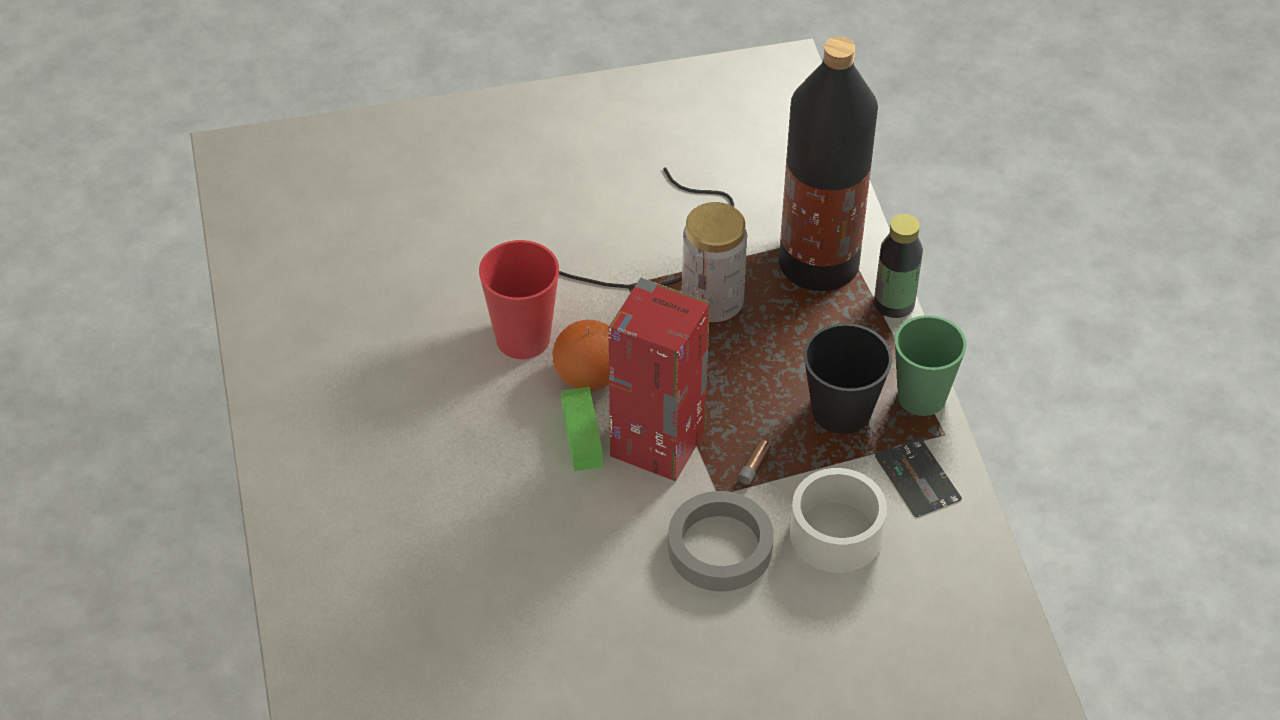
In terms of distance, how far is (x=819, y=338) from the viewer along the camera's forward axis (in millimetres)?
2250

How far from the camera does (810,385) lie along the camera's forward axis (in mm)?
2236

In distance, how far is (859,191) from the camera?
2.29 m

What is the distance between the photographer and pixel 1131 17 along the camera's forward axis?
3743 mm

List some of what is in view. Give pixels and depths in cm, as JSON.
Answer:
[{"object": "cup", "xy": [927, 362], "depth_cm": 229.9}]

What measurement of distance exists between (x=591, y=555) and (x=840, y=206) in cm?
44.7

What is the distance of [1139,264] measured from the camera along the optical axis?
338.7cm

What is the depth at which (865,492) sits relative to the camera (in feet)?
7.16

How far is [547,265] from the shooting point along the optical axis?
2299mm

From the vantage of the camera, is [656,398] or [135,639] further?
[135,639]

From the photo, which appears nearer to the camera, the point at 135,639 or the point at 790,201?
the point at 790,201

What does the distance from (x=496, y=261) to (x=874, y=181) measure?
1.32m

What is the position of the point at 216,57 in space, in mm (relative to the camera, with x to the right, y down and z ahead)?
(-697, -498, 3675)

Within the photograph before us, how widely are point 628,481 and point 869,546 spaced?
255 millimetres

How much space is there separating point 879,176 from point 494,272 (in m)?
1.32

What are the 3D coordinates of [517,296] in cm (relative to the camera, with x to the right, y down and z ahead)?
(-12.9, -6.7, 234.5)

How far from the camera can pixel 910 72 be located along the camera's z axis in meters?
3.66

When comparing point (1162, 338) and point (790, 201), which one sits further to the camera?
point (1162, 338)
